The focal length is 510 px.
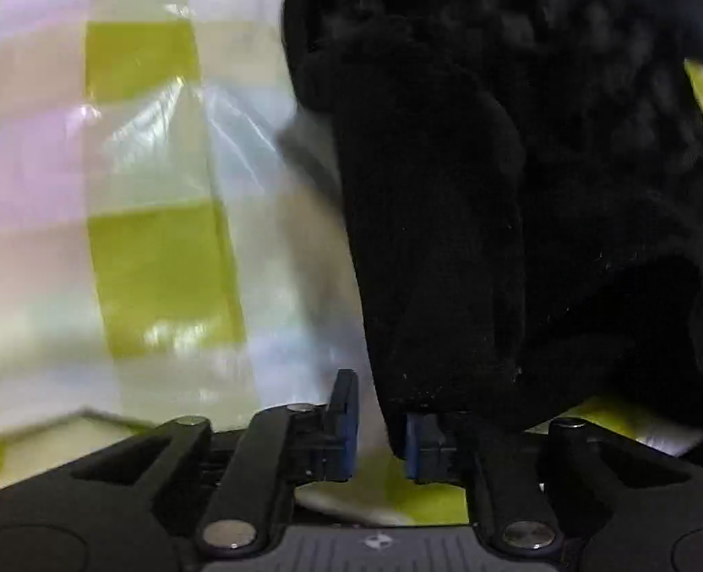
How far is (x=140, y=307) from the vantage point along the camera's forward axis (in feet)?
0.58

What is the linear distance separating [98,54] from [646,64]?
36.3 cm

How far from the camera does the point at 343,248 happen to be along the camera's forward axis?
0.21m

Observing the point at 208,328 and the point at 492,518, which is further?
the point at 208,328

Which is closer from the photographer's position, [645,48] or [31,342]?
[31,342]

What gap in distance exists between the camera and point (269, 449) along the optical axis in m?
0.09

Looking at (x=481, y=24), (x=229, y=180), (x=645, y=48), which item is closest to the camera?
(x=229, y=180)

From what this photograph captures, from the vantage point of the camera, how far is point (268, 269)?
19.6 cm

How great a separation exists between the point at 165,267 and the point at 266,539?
0.457ft

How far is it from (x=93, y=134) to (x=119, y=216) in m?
0.04

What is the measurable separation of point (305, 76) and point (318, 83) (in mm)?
11

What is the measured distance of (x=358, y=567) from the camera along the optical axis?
5.6 cm

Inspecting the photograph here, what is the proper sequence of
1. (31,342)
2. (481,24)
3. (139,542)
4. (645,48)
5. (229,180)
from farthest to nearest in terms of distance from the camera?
(645,48), (481,24), (229,180), (31,342), (139,542)

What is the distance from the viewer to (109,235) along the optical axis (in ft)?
0.57

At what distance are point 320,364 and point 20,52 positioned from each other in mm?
207

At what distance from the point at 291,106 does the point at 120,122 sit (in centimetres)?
7.7

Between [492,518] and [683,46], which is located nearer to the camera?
[492,518]

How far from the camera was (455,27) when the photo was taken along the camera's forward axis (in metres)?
0.28

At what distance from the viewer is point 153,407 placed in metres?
0.18

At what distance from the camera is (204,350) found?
0.18 m

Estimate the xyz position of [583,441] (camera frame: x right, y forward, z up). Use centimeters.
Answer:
(4.3, 8.6, -3.0)

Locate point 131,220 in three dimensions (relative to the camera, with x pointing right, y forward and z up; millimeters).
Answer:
(-83, 179, 24)

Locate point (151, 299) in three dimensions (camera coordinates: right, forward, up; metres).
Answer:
(-0.075, 0.180, -0.005)
